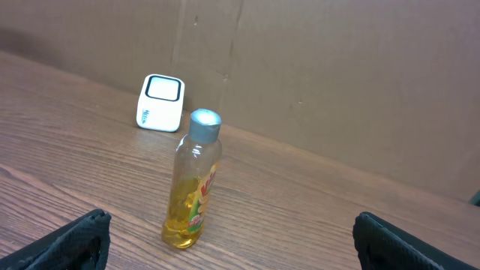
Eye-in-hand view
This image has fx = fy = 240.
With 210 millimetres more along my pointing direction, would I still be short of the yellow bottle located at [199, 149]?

no

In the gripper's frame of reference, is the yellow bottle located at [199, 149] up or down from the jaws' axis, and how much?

down 43 millimetres

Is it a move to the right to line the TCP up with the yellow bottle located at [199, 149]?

no

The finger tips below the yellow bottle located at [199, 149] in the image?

yes

